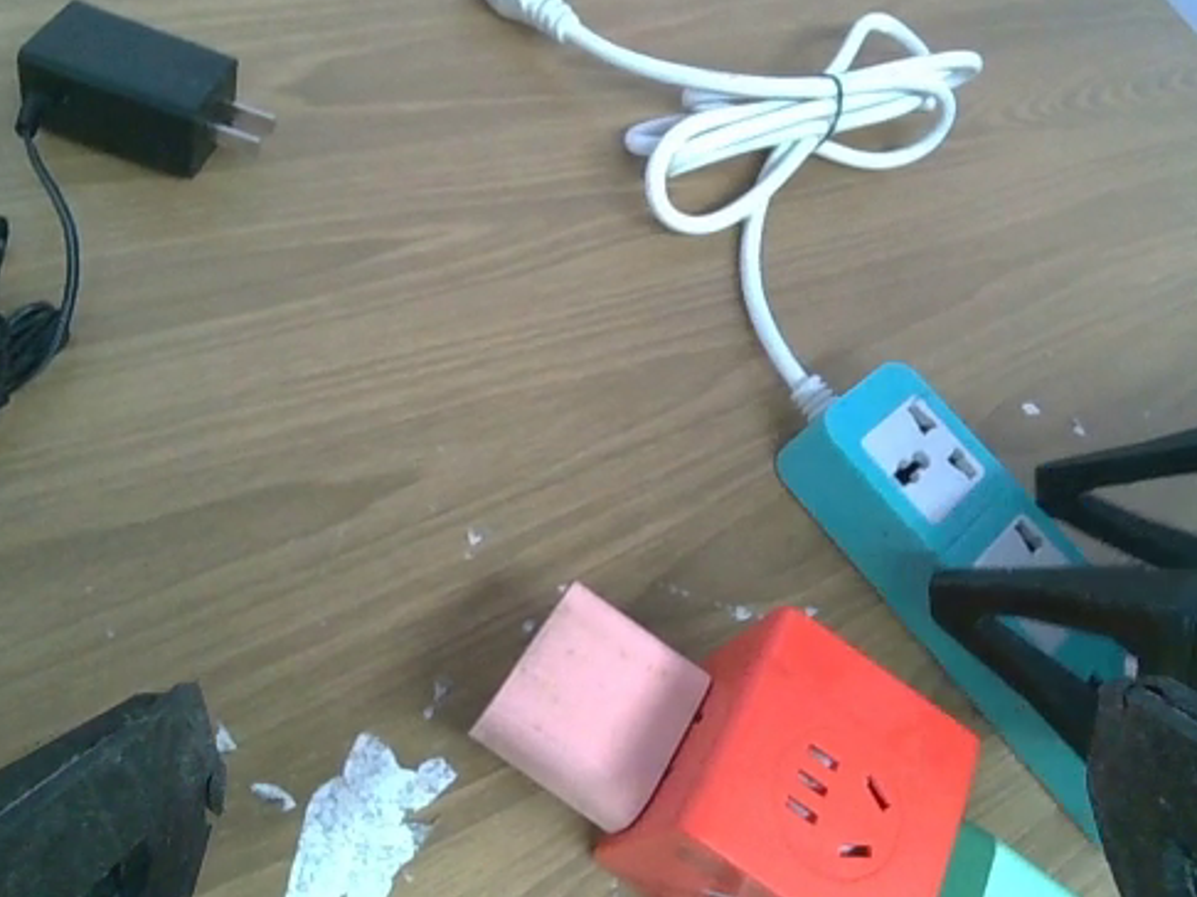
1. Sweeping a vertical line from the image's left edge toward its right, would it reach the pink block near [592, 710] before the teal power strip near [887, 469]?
yes
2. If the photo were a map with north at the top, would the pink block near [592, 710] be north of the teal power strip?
no
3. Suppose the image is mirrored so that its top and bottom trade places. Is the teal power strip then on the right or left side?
right
